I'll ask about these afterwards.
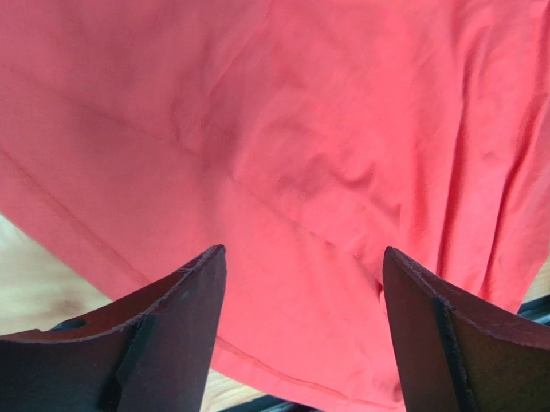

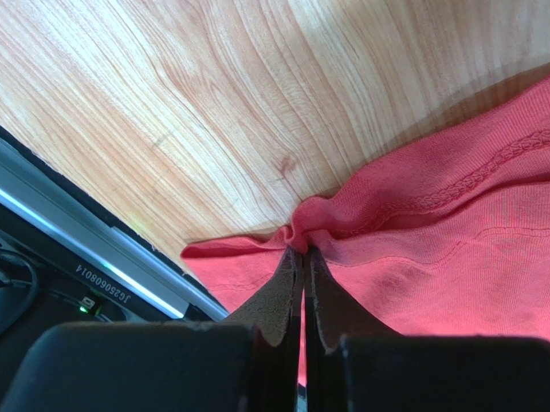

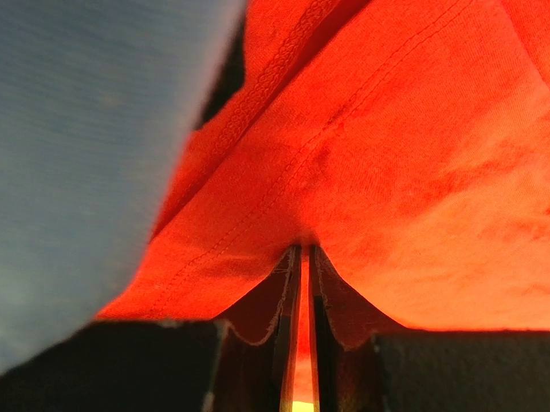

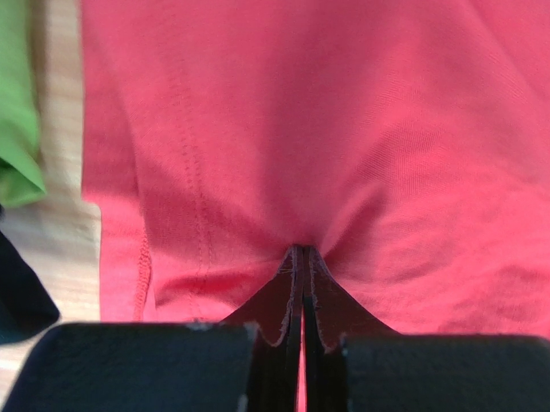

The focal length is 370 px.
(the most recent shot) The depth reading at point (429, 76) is 0.107m.
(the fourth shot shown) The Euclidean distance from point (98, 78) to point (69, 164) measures 0.037m.
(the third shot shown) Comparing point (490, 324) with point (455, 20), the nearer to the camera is point (455, 20).
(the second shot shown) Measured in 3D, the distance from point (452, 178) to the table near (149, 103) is 0.093m.
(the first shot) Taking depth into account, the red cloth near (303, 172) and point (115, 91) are 0.124m apart.
